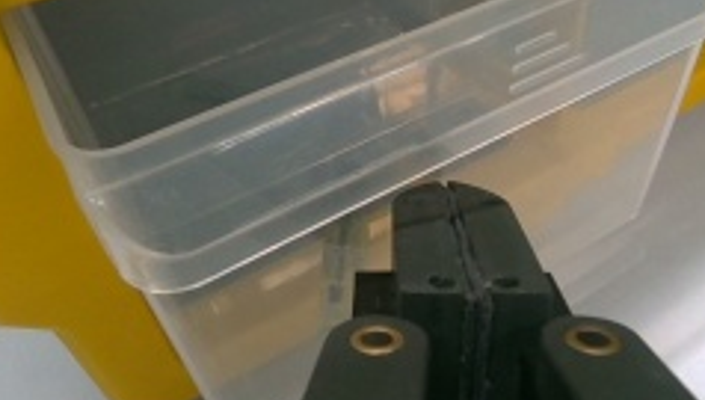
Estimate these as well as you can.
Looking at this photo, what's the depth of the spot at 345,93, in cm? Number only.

7.8

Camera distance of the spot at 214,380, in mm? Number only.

117

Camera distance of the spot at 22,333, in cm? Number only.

18.3

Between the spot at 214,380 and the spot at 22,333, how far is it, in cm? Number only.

9.5

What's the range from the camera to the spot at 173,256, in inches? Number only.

3.0

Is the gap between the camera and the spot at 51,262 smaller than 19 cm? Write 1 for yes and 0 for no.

1

